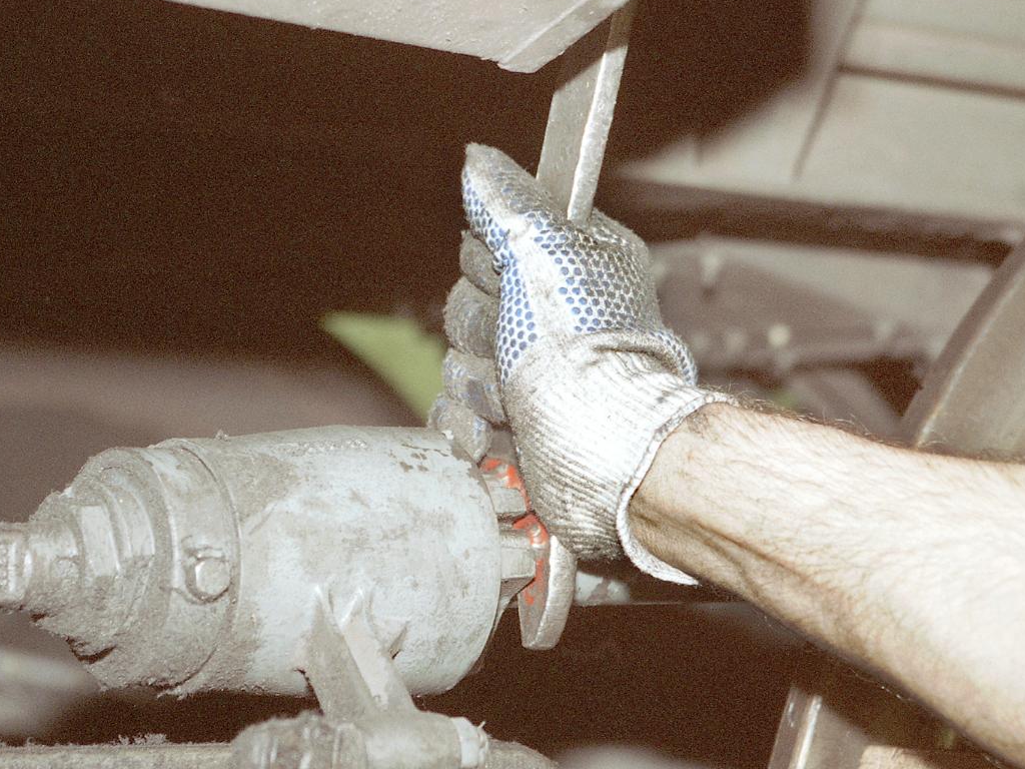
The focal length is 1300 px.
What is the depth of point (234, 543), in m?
0.708
